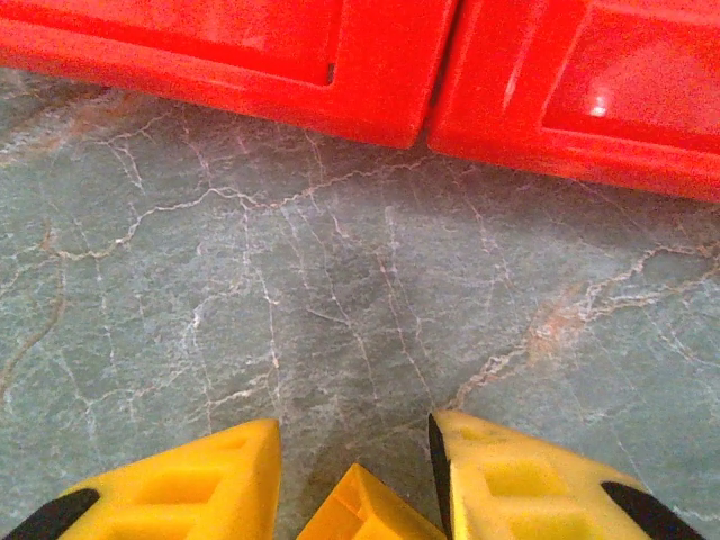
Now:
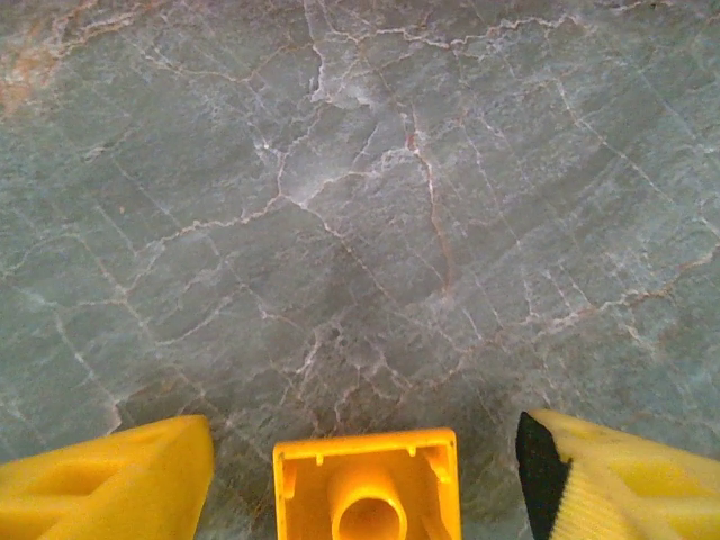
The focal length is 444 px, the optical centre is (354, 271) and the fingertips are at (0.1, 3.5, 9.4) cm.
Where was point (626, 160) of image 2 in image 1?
out of view
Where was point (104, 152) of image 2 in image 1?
[605, 418]
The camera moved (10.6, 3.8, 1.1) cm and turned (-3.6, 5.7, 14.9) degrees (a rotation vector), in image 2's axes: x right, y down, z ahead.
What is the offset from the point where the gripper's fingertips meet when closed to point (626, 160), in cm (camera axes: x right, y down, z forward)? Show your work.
Match in image 1: out of view, so can't triangulate
Estimated depth ≈ 10.6 cm
Right of the camera = (x - centre x) * depth / focal length = (626 - 354) * 10.6 / 444 = 6.5 cm
Down from the camera = (y - centre y) * depth / focal length = (160 - 271) * 10.6 / 444 = -2.6 cm
From the fingertips = (right, down, depth) - fingertips = (6.5, -2.6, 10.6) - (0.1, 3.5, 9.4) = (6.4, -6.1, 1.2) cm
Is that point where the fingertips would close? no
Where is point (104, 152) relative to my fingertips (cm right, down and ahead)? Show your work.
Match in image 1: (605, 418)
Lens distortion: small
Corrected for the turn = (605, 418) rotated by (3.6, -5.7, -14.9) degrees = (571, 322)
Shift in x = 571 - 104 = 467 px
Pixels from centre = 571 - 354 = 217 px
Depth = (focal length * move right - pixels from centre * move ahead) / shift = (444 * 10.6 - 217 * 1.1) / 467 = (4706.4 - 238.7) / 467 = 4467.7 / 467 = 9.6 cm
Right of the camera = (x - centre x) * depth / focal length = (104 - 354) * 9.6 / 444 = -5.4 cm
Down from the camera = (y - centre y) * depth / focal length = (152 - 271) * 9.6 / 444 = -2.6 cm
From the fingertips = (right, down, depth) - fingertips = (-5.4, -2.6, 9.6) - (0.1, 3.5, 9.4) = (-5.5, -6.1, 0.2) cm
Is that point where the fingertips would close? no
